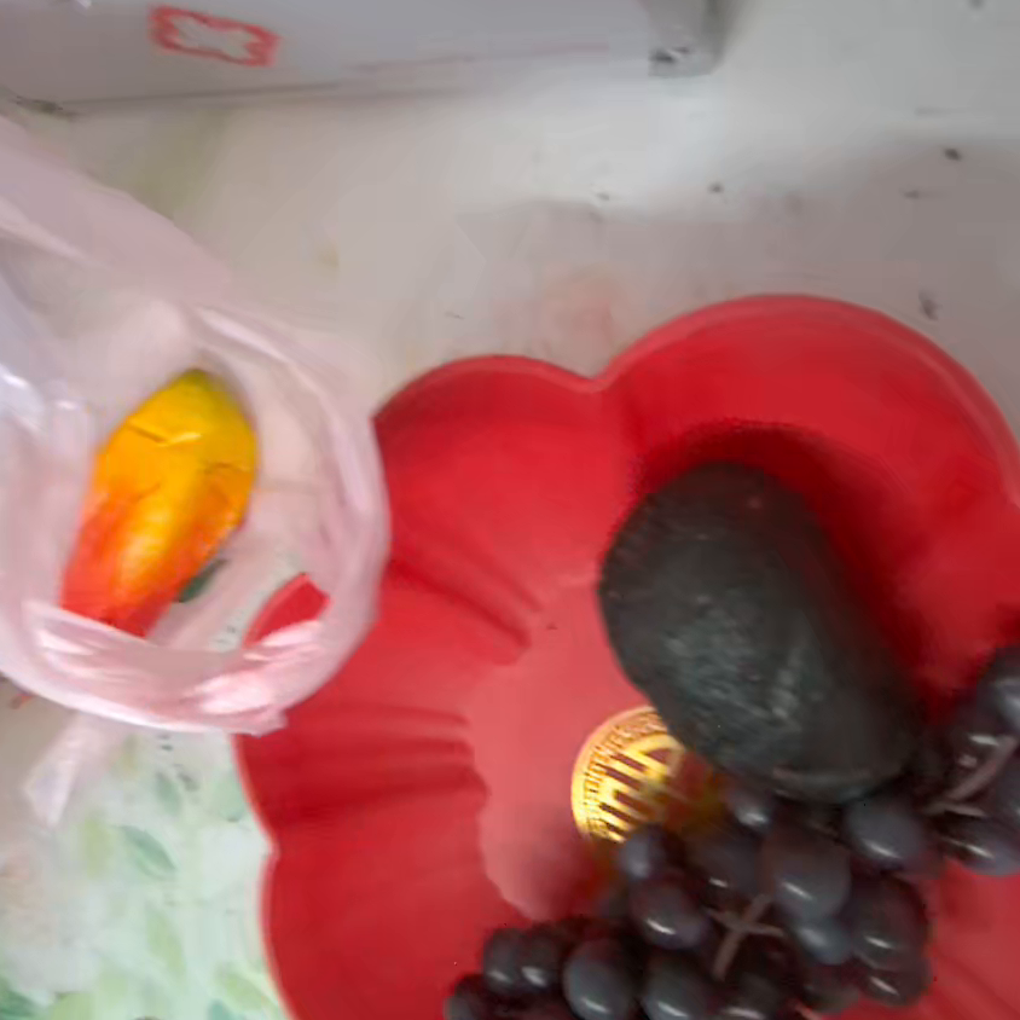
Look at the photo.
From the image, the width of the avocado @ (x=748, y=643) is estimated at 4.7cm.
